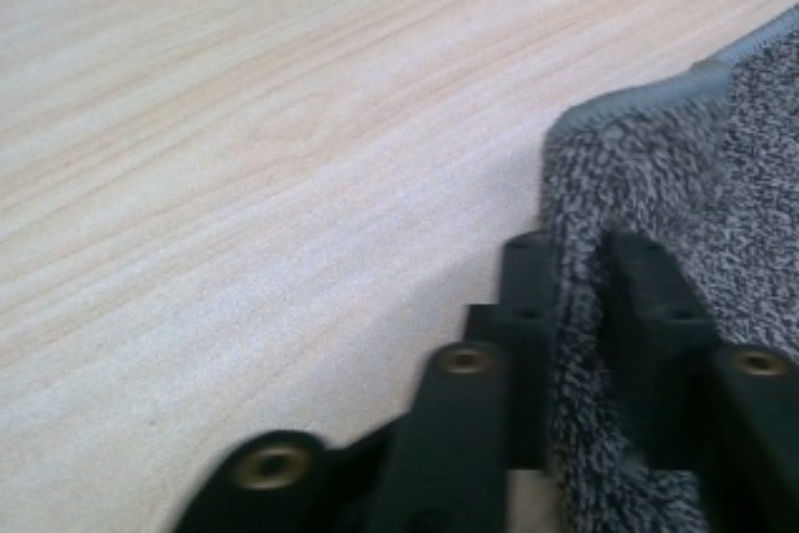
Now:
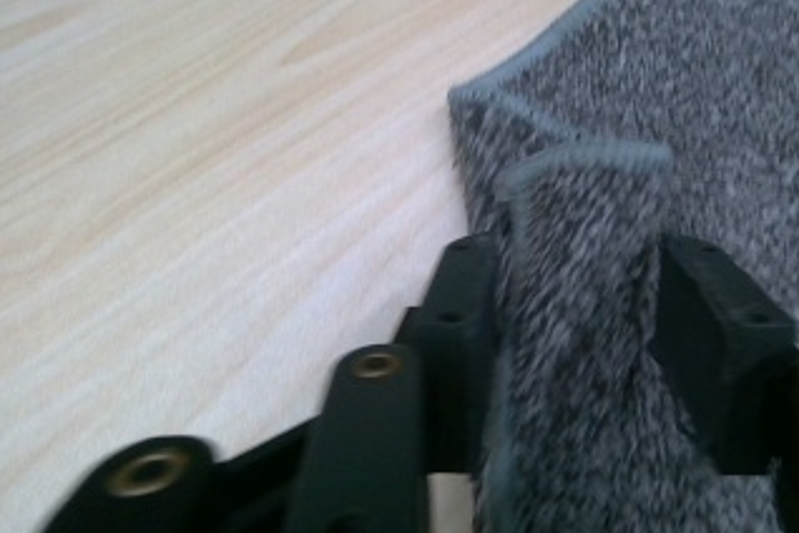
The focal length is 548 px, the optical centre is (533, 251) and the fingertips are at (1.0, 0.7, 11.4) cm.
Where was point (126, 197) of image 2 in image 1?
[391, 100]
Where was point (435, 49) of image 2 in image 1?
[683, 2]
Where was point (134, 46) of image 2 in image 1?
out of view
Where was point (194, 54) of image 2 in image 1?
out of view
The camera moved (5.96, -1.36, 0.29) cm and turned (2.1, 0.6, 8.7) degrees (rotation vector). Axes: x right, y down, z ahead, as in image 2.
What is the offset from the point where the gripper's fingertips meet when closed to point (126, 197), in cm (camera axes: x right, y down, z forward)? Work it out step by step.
In image 1: (391, 100)
Lens distortion: small
With the camera's turn undone = (391, 100) rotated by (-2.1, -0.6, -8.7) degrees = (367, 144)
Shift in x = 367 - 126 = 241 px
Pixels from centre = 367 - 533 = -166 px
Depth = (focal length · move right - pixels from centre · move ahead) / shift = (548 · 5.96 - (-166) · 0.29) / 241 = (3266.08 - (-48.14)) / 241 = 3314.22 / 241 = 13.8 cm
Right of the camera ≈ -10.4 cm
Down from the camera ≈ -1.4 cm
Offset = (right, down, depth) - fingertips = (-10.4, -1.4, 13.8) - (1.0, 0.7, 11.4) = (-11.4, -2.1, 2.4) cm
Is that point where the fingertips would close? no
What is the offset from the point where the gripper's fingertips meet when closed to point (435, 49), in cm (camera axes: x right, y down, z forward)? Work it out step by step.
In image 1: (683, 2)
Lens distortion: small
With the camera's turn undone = (683, 2) rotated by (-2.1, -0.6, -8.7) degrees = (637, 7)
Shift in x = 637 - 435 = 202 px
Pixels from centre = 637 - 533 = 104 px
Depth = (focal length · move right - pixels from centre · move ahead) / shift = (548 · 5.96 - 104 · 0.29) / 202 = (3266.08 - 30.16) / 202 = 3235.92 / 202 = 16.0 cm
Right of the camera = (x - centre x) · depth / focal length = (435 - 533) · 16.0 / 548 = -2.9 cm
Down from the camera = (y - centre y) · depth / focal length = (49 - 251) · 16.0 / 548 = -5.9 cm
Offset = (right, down, depth) - fingertips = (-2.9, -5.9, 16.0) - (1.0, 0.7, 11.4) = (-3.9, -6.6, 4.6) cm
Is that point where the fingertips would close? no
